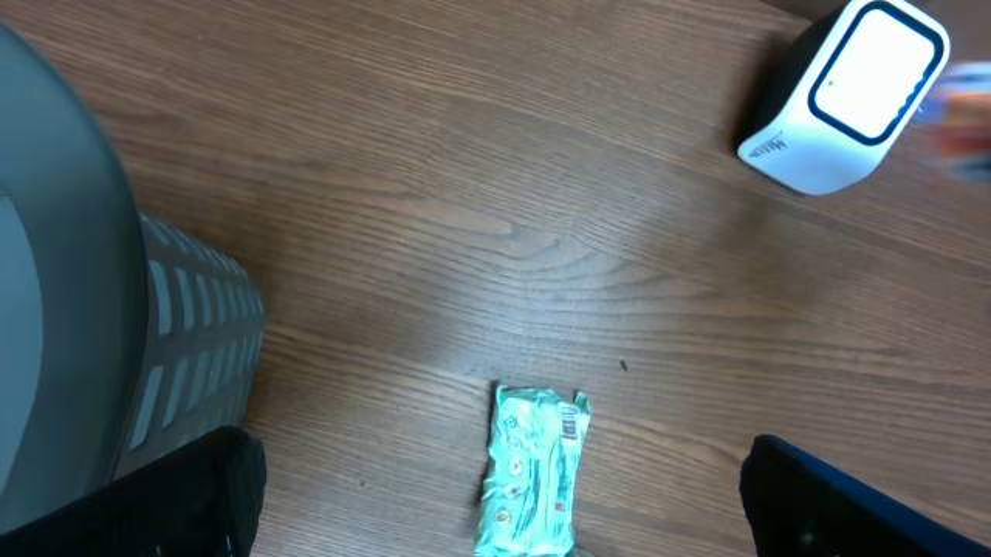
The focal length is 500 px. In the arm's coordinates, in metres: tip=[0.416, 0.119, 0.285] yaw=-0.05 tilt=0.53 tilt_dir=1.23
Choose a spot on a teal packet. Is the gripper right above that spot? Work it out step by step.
Teal packet: at (538, 423)
Going straight down, the gripper lands at: (431, 342)
Offset right in the picture ≈ 0.078 m
Offset up in the picture ≈ -0.057 m
Picture right, in the arm's axes = (cos(yaw), sin(yaw)) = (cos(-0.05), sin(-0.05)) = (0.999, -0.050)
Picture up, in the arm's axes = (-sin(yaw), cos(yaw)) = (0.050, 0.999)
Move = offset right * picture right + offset up * picture up = 0.078 * (0.999, -0.050) + (-0.057) * (0.050, 0.999) = (0.075, -0.061) m
Goal = tip + move = (0.416, 0.119) + (0.075, -0.061) = (0.491, 0.058) m
Distance to move = sqrt(0.075^2 + (-0.061)^2) = 0.097 m
Lined up (within 0.02 m)? 0.097 >= 0.02, so no
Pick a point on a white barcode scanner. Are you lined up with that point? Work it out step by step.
White barcode scanner: at (858, 70)
Going straight down, the gripper lands at: (431, 342)
Offset right in the picture ≈ 0.296 m
Offset up in the picture ≈ 0.202 m
Picture right, in the arm's axes = (cos(yaw), sin(yaw)) = (cos(-0.05), sin(-0.05)) = (0.999, -0.050)
Picture up, in the arm's axes = (-sin(yaw), cos(yaw)) = (0.050, 0.999)
Move = offset right * picture right + offset up * picture up = 0.296 * (0.999, -0.050) + 0.202 * (0.050, 0.999) = (0.306, 0.187) m
Goal = tip + move = (0.416, 0.119) + (0.306, 0.187) = (0.722, 0.306) m
Distance to move = sqrt(0.306^2 + 0.187^2) = 0.359 m
Lined up (within 0.02 m)? 0.359 >= 0.02, so no
